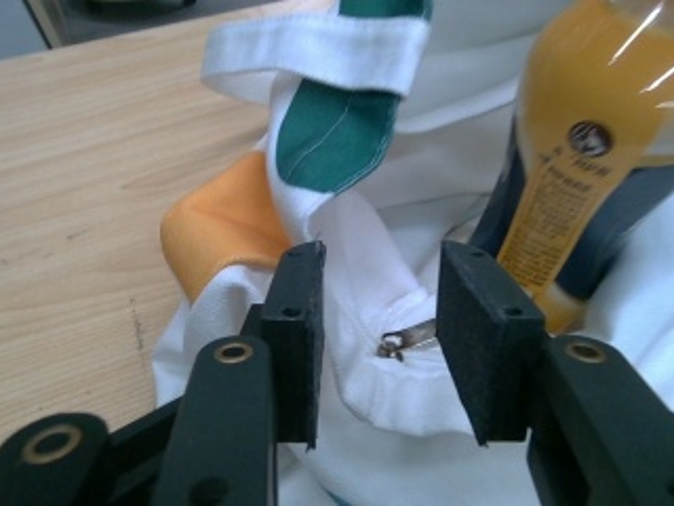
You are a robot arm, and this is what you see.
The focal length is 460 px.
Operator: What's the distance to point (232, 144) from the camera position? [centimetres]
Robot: about 29.1 centimetres
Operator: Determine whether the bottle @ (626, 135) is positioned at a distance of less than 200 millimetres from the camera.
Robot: yes
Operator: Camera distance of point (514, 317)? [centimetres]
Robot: about 7.3 centimetres
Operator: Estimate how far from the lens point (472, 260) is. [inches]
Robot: about 3.8 inches
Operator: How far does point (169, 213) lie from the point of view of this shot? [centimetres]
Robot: about 17.3 centimetres
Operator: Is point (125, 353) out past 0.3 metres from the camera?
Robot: no
